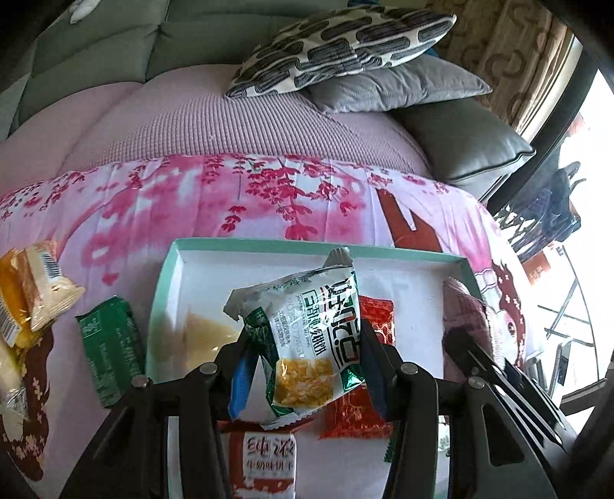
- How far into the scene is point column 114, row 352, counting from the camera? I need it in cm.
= 10.5
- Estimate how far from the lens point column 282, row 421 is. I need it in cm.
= 9.0
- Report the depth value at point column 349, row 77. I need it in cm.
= 31.5
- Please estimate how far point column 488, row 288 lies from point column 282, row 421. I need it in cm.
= 30.5
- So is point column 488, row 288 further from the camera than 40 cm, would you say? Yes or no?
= No
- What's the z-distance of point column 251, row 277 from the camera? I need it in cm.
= 18.0
